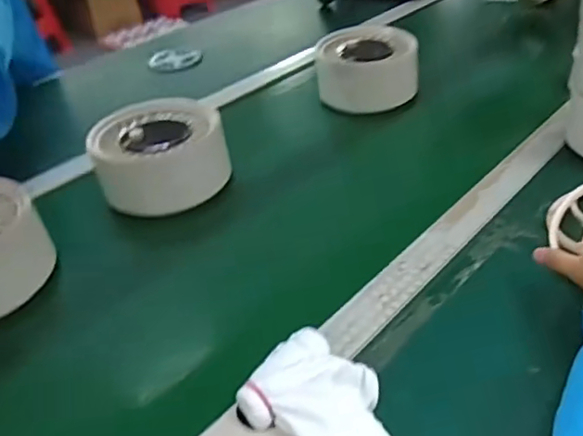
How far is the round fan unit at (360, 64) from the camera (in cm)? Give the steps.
Opposite edges: (315, 69), (418, 69)
Real span ≈ 15.0 cm
Apparent span = 418 − 315 = 103 px
Focal length ≈ 590 px
Distance from the camera = focal length × real span ÷ apparent span = 590 × 15.0 ÷ 103 = 85.9 cm
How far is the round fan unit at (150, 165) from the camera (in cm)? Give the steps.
Opposite edges: (88, 154), (229, 154)
Real span ≈ 16.3 cm
Apparent span = 229 − 88 = 141 px
Distance from the camera = focal length × real span ÷ apparent span = 590 × 16.3 ÷ 141 = 68.2 cm
